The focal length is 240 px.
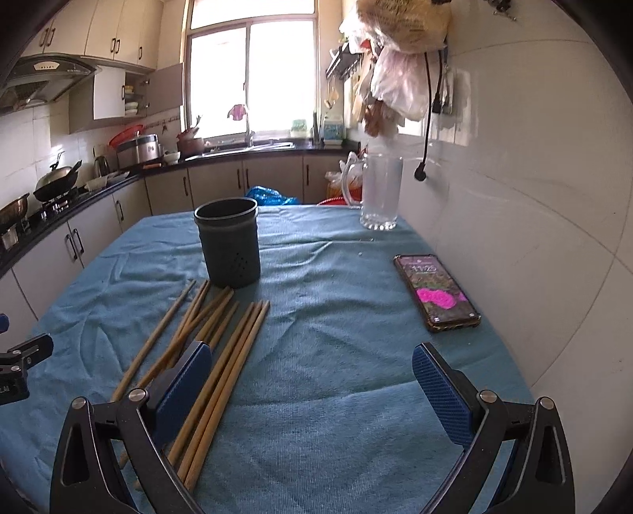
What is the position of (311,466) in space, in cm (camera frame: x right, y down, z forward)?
(0.0, 14.1, 13.6)

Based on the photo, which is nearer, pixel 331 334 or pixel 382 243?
pixel 331 334

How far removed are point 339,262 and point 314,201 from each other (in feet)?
3.978

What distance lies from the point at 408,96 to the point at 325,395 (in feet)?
2.432

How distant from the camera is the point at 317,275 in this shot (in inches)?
13.54

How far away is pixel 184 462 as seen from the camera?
0.125 metres

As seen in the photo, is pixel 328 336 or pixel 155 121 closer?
pixel 328 336

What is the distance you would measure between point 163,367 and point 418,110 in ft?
2.542

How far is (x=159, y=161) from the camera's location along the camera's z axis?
1361 mm

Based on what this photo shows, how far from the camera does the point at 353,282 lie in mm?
331

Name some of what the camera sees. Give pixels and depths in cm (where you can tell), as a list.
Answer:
- clear glass mug (378, 193)
- chopsticks (228, 354): 22.3 cm
- holder (230, 240): 27.7 cm
- phone (435, 293): 29.5 cm

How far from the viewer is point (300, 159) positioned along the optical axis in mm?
1352

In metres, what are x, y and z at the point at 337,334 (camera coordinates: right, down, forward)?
(0.027, 0.065, 0.253)

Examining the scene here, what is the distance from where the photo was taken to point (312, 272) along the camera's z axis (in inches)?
13.77

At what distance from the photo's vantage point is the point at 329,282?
1.089 ft

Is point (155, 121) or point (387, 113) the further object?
point (155, 121)

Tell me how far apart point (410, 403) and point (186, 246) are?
0.437 meters

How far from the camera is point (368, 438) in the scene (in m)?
0.155
